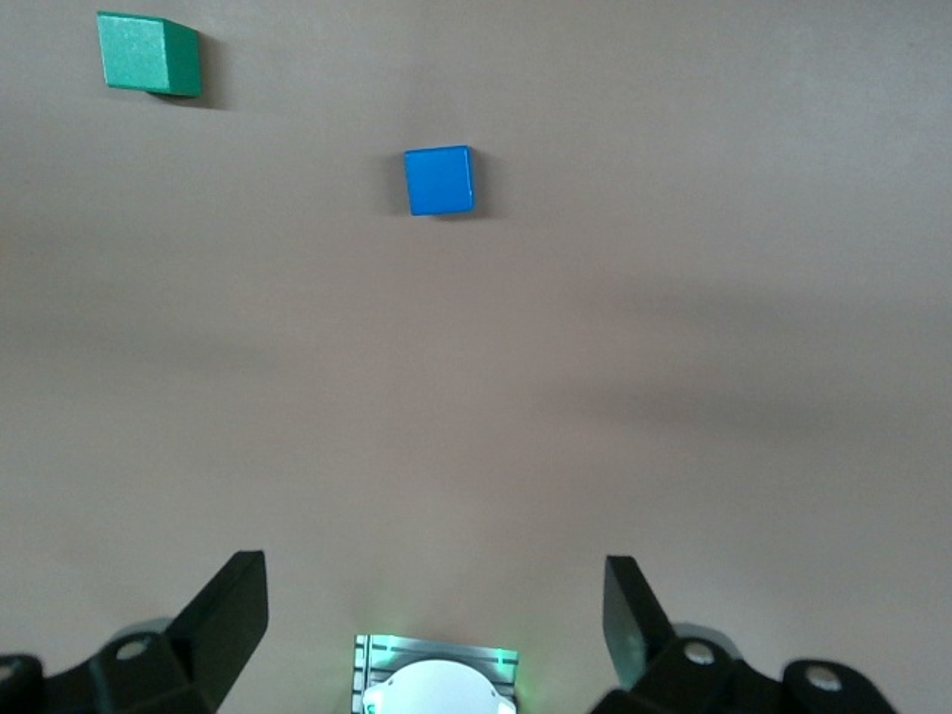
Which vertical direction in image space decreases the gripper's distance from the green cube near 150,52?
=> up
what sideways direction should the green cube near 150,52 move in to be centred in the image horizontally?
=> right
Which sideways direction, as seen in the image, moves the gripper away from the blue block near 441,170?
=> right
